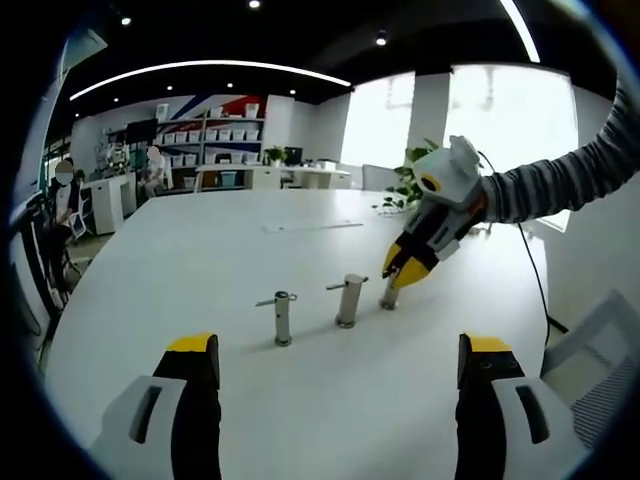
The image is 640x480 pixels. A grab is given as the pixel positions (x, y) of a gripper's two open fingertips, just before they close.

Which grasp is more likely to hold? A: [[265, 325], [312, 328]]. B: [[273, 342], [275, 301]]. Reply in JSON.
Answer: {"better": "B", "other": "finger_hits_object"}

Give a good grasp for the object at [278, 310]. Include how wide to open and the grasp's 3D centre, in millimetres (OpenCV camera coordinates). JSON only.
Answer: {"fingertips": [[245, 321], [304, 319]], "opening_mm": 58, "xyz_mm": [-56, 73, 189]}

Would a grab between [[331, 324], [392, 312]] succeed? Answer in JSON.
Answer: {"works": false, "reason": "misses"}

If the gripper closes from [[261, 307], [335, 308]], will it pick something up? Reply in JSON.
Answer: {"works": false, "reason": "finger_hits_object"}

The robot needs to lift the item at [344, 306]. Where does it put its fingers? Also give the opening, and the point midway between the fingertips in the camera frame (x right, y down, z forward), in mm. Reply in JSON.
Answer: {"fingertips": [[326, 294], [369, 312]], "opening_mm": 53, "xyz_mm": [16, 64, 228]}

